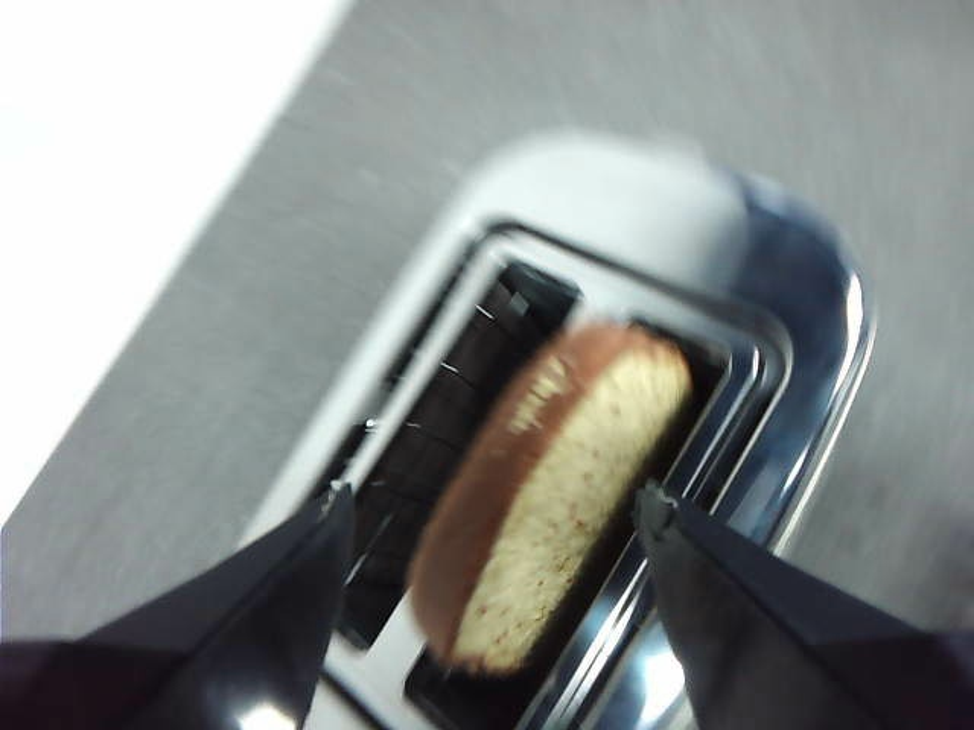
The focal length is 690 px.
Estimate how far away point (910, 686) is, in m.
0.061
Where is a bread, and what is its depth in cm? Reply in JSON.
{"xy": [553, 463], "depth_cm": 17.4}
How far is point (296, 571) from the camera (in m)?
0.101
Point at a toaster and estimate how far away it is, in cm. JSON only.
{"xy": [576, 227], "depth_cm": 24.1}
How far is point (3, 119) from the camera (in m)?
0.429
